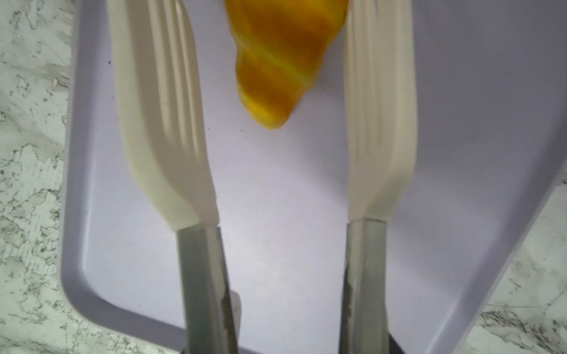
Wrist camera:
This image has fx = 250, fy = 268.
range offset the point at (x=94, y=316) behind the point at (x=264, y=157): 3 cm
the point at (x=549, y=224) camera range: 15 cm
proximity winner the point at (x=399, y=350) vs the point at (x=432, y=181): The point at (x=399, y=350)
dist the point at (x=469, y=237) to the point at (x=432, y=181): 4 cm
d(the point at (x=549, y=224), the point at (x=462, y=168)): 7 cm
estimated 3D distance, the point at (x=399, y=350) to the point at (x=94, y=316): 21 cm
